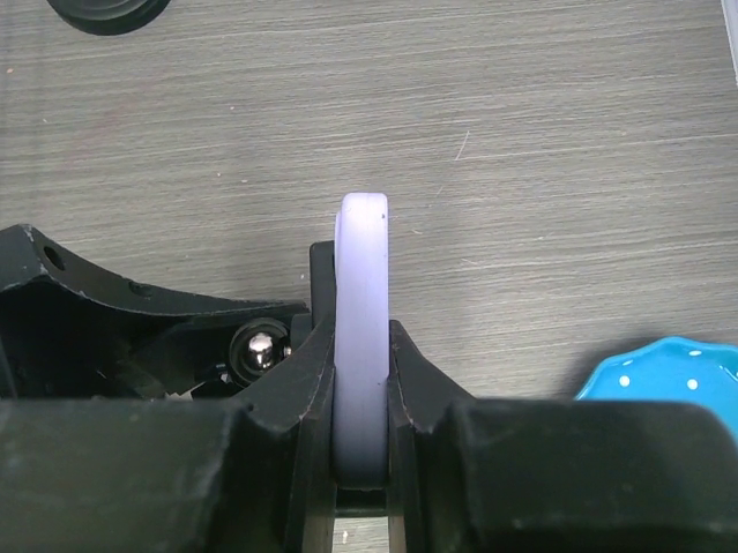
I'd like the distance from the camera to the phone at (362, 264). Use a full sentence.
The phone at (362, 264) lies at roughly 4.3 inches from the camera.
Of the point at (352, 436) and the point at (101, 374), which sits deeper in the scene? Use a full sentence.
Depth comparison of the point at (352, 436) and the point at (101, 374): the farther is the point at (101, 374).
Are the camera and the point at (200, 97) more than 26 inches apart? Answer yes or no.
No
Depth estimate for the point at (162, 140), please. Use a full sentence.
The depth of the point at (162, 140) is 14.4 inches.
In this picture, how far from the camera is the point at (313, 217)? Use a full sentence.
The photo places the point at (313, 217) at a depth of 14.0 inches.
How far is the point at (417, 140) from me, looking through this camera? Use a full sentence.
Relative to the camera, the point at (417, 140) sits at a depth of 14.4 inches.
